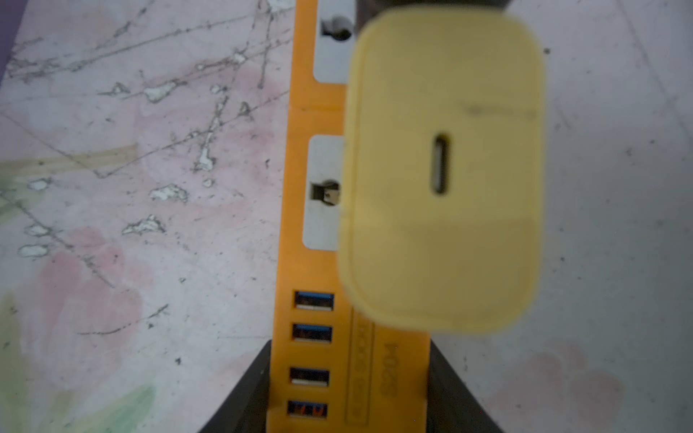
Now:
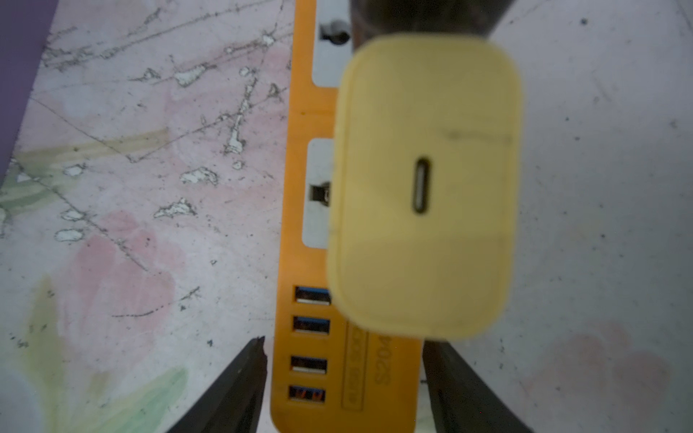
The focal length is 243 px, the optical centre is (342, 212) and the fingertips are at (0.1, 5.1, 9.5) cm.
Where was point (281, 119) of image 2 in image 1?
[252, 138]
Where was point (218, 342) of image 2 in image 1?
[187, 361]
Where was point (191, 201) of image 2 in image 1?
[160, 218]
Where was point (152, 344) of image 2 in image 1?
[118, 362]
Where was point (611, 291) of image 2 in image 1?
[570, 312]
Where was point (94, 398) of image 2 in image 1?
[58, 417]
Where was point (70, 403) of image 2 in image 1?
[33, 423]
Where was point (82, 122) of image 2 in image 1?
[47, 135]
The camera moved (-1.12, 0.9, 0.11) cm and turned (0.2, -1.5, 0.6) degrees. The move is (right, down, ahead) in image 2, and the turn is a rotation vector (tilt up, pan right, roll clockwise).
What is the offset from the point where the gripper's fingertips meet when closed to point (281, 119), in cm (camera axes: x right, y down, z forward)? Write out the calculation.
Match in image 1: (252, 138)
Lens distortion: small
Without the rotation = (252, 138) rotated by (-0.2, 1.5, -0.6) degrees = (259, 141)
Parallax in x = 259 - 281 = -22 px
Pixels from centre = 259 - 342 = -83 px
Depth = (focal length * move right - pixels from centre * move ahead) / parallax = (243 * (-1.12) - (-83) * 0.11) / (-22) = (-272.16 - (-9.13)) / (-22) = -263.03 / (-22) = 12.0 cm
Right of the camera ≈ -3.0 cm
Down from the camera ≈ -4.3 cm
From the fingertips = (right, down, depth) - fingertips = (-3.0, -4.3, 12.0) - (0.1, 5.1, 9.5) = (-3.1, -9.4, 2.5) cm
Between the fingers? no
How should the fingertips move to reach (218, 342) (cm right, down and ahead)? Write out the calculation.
Match in image 1: (187, 361)
Lens distortion: small
Without the rotation = (187, 361) rotated by (-0.2, 1.5, -0.6) degrees = (197, 361)
Parallax in x = 197 - 218 = -21 px
Pixels from centre = 197 - 342 = -145 px
Depth = (focal length * move right - pixels from centre * move ahead) / parallax = (243 * (-1.12) - (-145) * 0.11) / (-21) = (-272.16 - (-15.95)) / (-21) = -256.21 / (-21) = 12.2 cm
Right of the camera ≈ -6.2 cm
Down from the camera ≈ 6.1 cm
From the fingertips = (right, down, depth) - fingertips = (-6.2, 6.1, 12.2) - (0.1, 5.1, 9.5) = (-6.3, 1.0, 2.7) cm
Between the fingers? no
